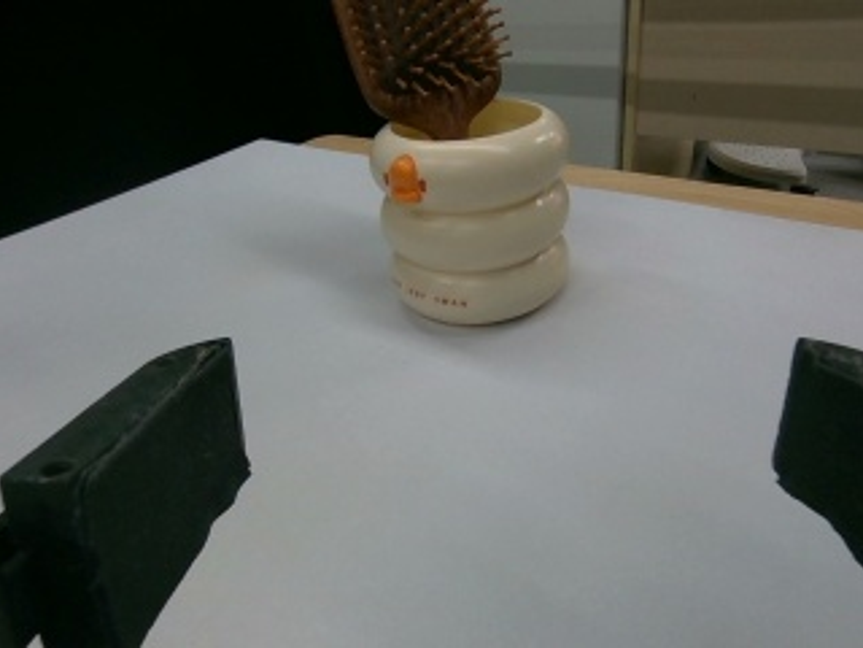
The estimated width of the cream holder is 0.10 m.
Relative to the camera, the cream holder sits at a depth of 0.27 m.
